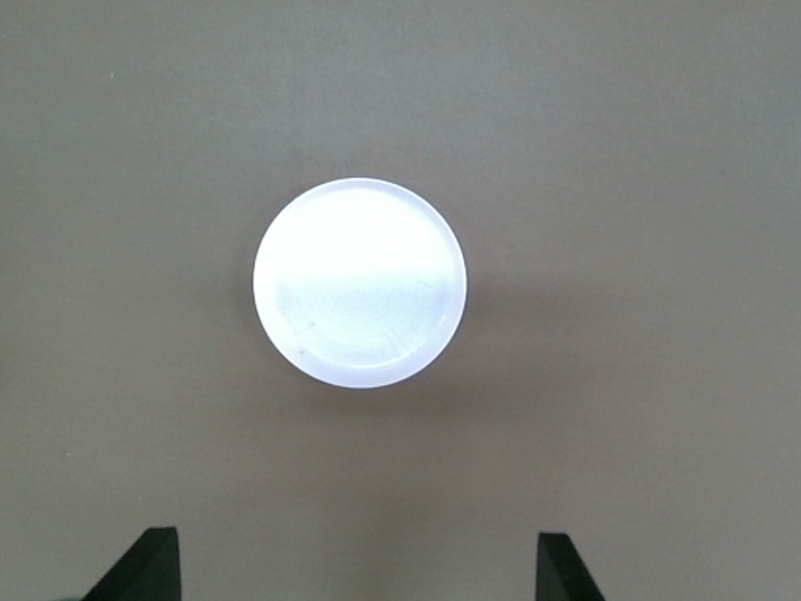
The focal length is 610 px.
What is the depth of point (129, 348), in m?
0.556
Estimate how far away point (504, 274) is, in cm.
54.8
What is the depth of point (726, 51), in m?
0.509
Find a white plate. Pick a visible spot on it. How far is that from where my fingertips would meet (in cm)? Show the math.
Where the fingertips would meet: at (363, 546), depth ≈ 16.4 cm
White plate: at (359, 274), depth ≈ 54.1 cm
Forward = object depth - fingertip depth = 54.1 - 16.4 = 37.7 cm
Right of the fingertips ≈ -2.8 cm
Down from the fingertips ≈ -10.5 cm
Straight-line distance = √(forward² + right² + down²) = √(37.7² + (-2.8)² + (-10.5)²) = 39.2 cm
